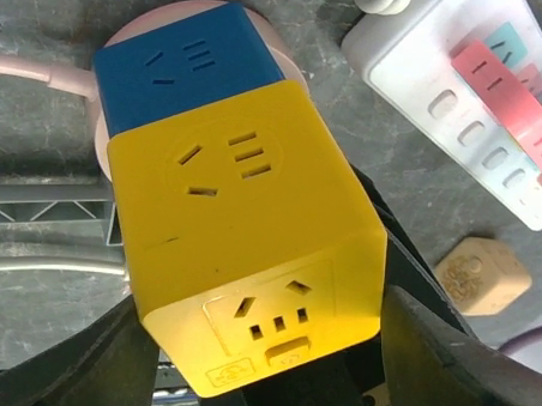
If the only one of the yellow cube near (252, 226) and the white power strip near (468, 7) left unmoved is the one nearest the lens, is the yellow cube near (252, 226) left unmoved?
A) yes
B) no
A)
Rotating the image by a half turn, which half holds the white power strip near (468, 7), left or right?
A) left
B) right
A)
Sliding the camera sideways to get the beige cube near (482, 274) out of the shot quickest, which way should it move, right or left?
A) right
B) left
B)
Suppose the camera faces due south. Is the white power strip near (468, 7) on the west or east side of the blue cube near (196, 61)?
A) east
B) west
B)
Which direction would be a mistaken instruction for sliding from the beige cube near (482, 274) over to the blue cube near (196, 61) in this image, right or left?
A) left
B) right
B)
